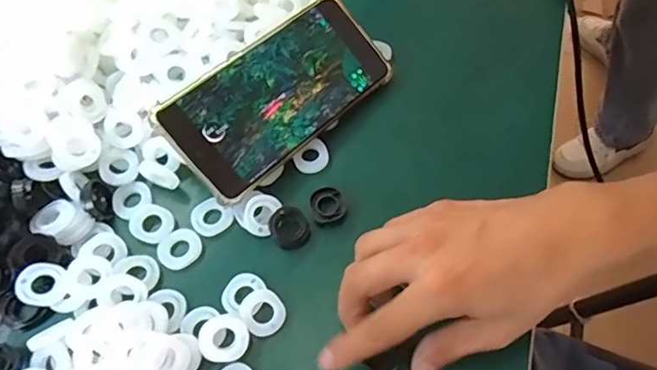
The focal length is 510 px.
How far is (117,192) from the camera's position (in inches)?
14.26

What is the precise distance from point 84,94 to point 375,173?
0.678ft

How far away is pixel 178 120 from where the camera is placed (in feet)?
1.106

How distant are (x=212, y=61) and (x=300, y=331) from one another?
0.200 metres

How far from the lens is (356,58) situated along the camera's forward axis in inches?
15.22

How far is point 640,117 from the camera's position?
0.988 m

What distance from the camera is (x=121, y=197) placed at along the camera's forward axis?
36.2 cm

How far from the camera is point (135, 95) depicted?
375 mm

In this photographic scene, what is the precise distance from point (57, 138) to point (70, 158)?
1.6 centimetres

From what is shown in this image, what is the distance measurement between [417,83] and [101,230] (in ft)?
0.824

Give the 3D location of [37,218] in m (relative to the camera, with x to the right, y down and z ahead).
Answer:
(-0.181, 0.021, 0.340)

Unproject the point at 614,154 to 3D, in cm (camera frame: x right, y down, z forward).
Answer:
(62.5, -6.6, 106.7)

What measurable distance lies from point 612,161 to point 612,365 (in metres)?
0.673

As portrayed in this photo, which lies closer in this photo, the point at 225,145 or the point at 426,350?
the point at 426,350

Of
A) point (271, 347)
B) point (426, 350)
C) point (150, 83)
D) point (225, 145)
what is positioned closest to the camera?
point (426, 350)

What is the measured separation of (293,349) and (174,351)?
0.067 m

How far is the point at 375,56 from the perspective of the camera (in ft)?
1.293

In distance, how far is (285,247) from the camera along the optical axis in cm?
34.1

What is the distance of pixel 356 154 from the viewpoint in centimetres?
37.3

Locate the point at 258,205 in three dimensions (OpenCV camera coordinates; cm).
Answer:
(-4.5, 1.3, 34.5)

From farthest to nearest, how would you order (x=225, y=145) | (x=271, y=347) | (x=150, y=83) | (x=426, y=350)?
(x=150, y=83) > (x=225, y=145) > (x=271, y=347) > (x=426, y=350)

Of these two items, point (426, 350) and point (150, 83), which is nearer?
point (426, 350)

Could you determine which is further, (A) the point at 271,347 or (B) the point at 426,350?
(A) the point at 271,347
